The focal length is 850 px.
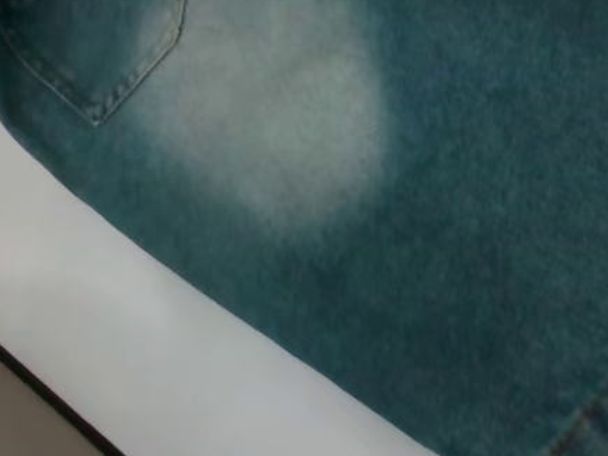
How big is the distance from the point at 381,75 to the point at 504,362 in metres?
0.107

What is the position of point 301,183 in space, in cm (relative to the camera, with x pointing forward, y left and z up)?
(30.8, 0.1, 1.6)

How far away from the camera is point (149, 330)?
358mm

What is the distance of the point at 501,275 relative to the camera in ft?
0.810

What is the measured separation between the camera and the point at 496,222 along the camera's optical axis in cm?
25.1

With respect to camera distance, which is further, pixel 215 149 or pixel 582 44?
pixel 215 149

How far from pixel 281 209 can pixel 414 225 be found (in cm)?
6.1

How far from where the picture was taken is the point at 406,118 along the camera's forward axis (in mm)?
279

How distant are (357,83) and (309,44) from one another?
30 mm

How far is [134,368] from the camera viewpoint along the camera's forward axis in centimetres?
36.2

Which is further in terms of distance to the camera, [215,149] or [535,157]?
[215,149]

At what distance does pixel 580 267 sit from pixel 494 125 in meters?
0.052

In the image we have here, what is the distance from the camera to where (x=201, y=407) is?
1.083 feet

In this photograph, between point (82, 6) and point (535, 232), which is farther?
point (82, 6)

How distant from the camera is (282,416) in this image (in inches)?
11.81

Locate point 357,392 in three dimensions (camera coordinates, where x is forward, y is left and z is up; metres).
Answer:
(0.278, -0.018, -0.054)

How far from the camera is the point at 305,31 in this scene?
31.6cm

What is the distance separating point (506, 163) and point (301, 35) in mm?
104

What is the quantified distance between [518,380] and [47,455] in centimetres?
128.2

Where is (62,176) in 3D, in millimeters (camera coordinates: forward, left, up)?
(408, 112, 24)

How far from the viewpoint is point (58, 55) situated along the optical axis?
423 millimetres
